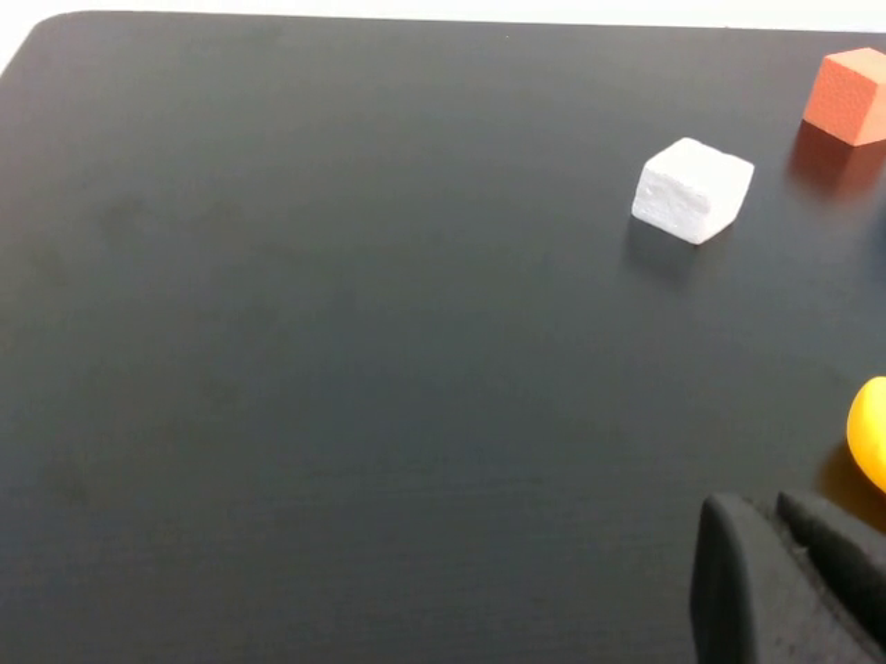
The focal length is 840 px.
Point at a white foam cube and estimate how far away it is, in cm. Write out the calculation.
Position in the image: (692, 188)
Edges: (643, 170), (738, 211)
Size in pixels = √((738 − 643)² + (211 − 170)²) = 103 px
True size ≈ 4.8 cm
Depth = focal length × true size / size in pixels = 840 × 4.8 / 103 = 39.1 cm
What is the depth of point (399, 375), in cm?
29.1
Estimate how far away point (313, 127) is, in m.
0.436
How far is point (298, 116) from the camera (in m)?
0.445
